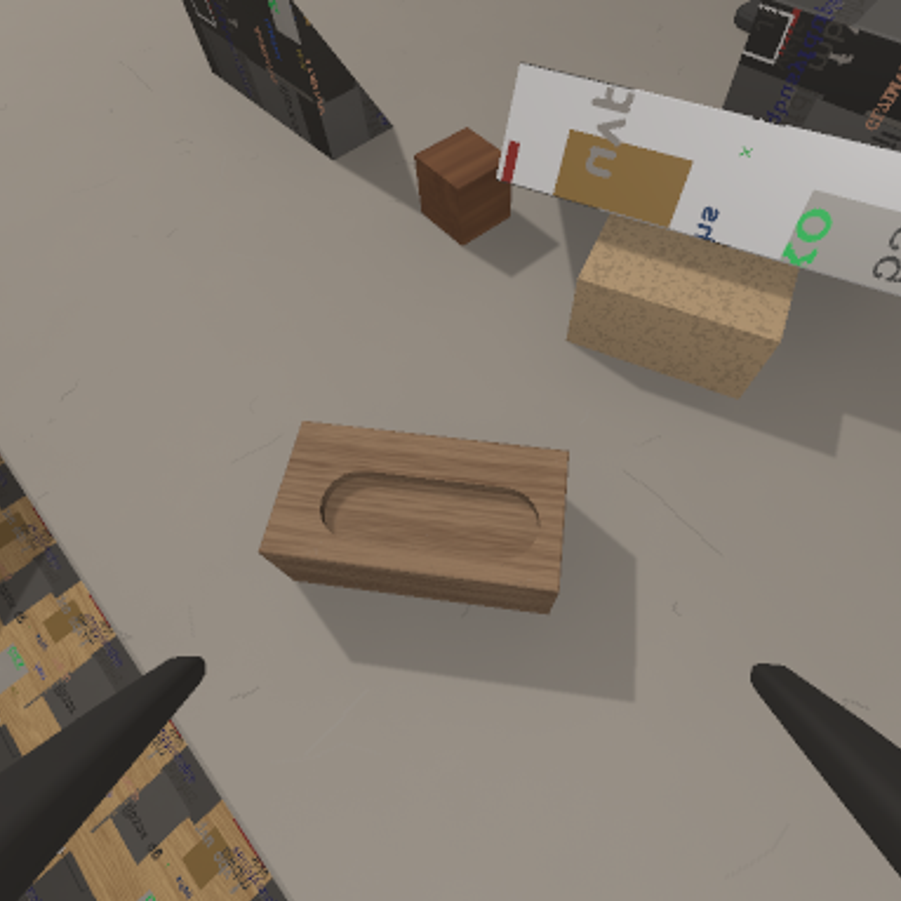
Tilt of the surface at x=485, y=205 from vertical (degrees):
0
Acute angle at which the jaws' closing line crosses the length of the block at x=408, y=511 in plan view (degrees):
7
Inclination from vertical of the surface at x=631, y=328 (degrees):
0
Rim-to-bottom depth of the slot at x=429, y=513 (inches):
0.2
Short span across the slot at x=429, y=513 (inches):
0.8
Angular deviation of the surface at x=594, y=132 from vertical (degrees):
33
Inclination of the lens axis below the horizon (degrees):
62
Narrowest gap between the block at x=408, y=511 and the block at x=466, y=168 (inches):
4.6
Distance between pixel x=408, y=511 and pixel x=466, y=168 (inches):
6.1
